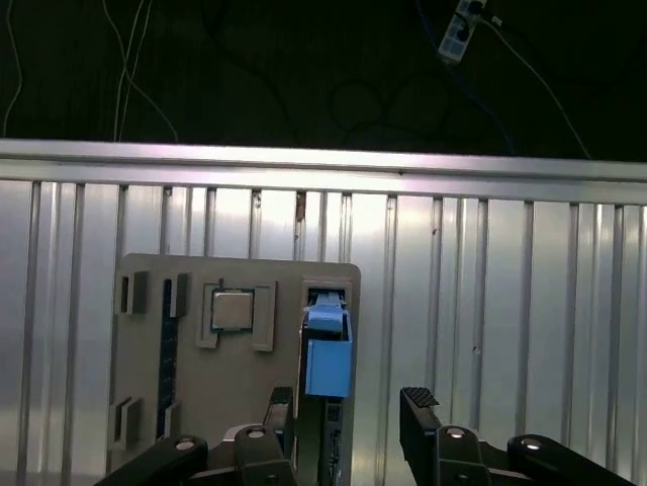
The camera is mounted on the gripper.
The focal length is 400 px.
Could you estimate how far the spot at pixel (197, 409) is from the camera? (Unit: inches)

Along the camera's viewing axis, the spot at pixel (197, 409) is 13 inches out.

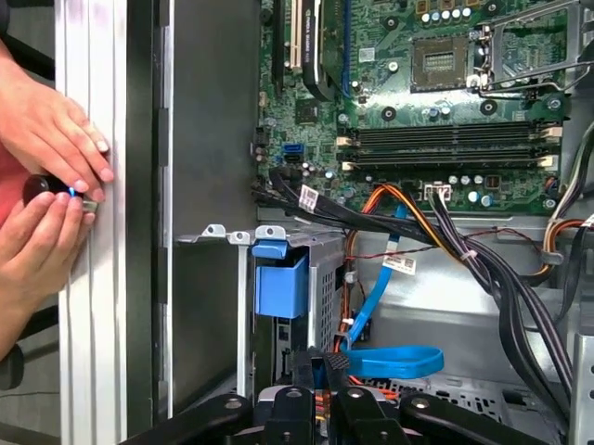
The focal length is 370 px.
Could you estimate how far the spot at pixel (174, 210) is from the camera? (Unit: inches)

Along the camera's viewing axis, the spot at pixel (174, 210) is 8 inches out.

